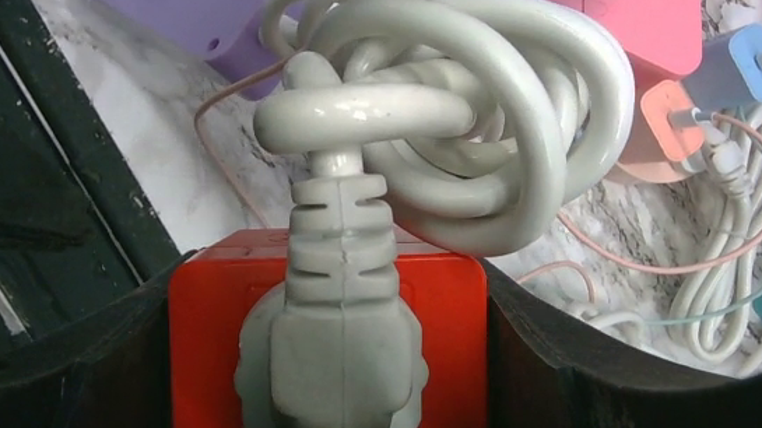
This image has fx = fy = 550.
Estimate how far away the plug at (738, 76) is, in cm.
32.1
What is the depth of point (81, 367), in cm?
7.1
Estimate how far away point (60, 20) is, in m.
0.305
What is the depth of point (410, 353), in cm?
7.6
